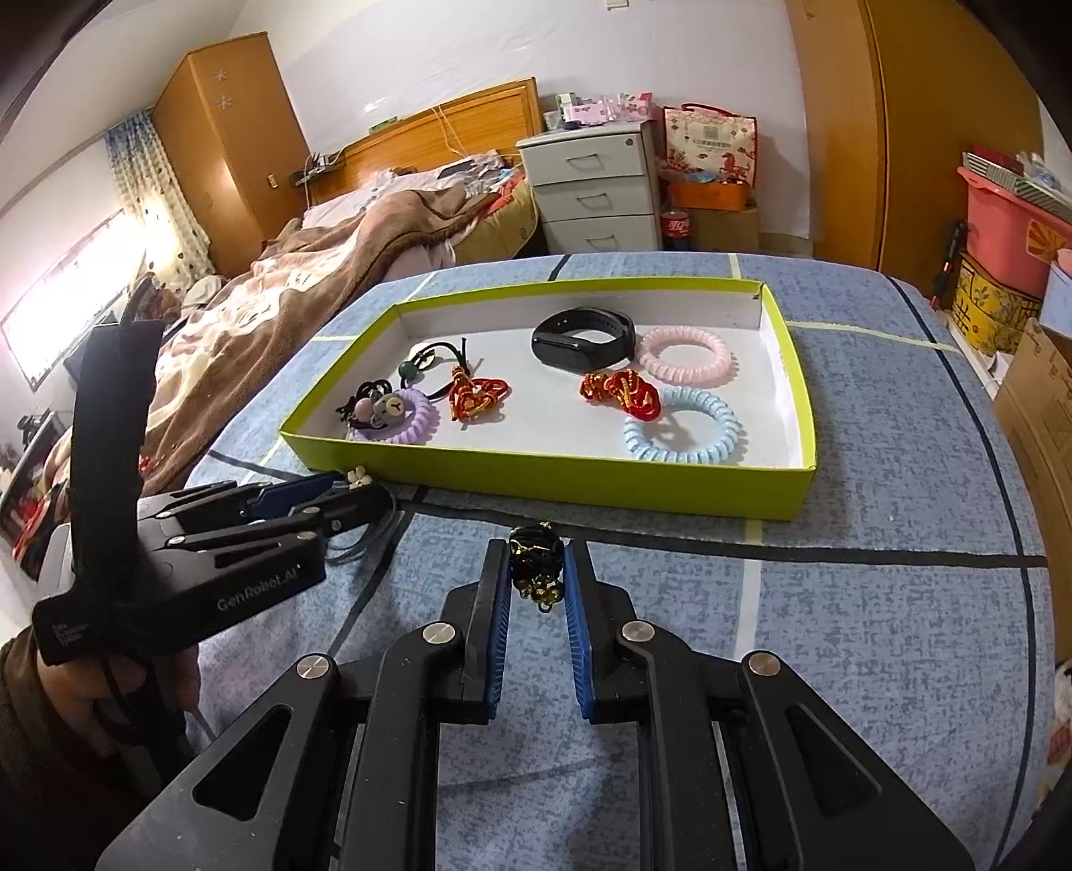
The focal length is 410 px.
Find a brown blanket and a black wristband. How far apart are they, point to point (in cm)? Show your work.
Brown blanket: at (232, 346), depth: about 63.2 cm
Black wristband: at (556, 349), depth: about 23.0 cm
Gap across the image: about 61.8 cm
Depth gap = 63.2 - 23.0 = 40.2 cm
Total distance = sqrt(gap across the image^2 + depth gap^2) = sqrt(61.8^2 + 40.2^2) = 73.7 cm
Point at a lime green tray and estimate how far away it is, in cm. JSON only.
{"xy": [731, 491], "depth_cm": 13.8}
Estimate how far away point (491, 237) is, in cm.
105.9
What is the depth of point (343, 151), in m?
1.580
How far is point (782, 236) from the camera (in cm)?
131.0
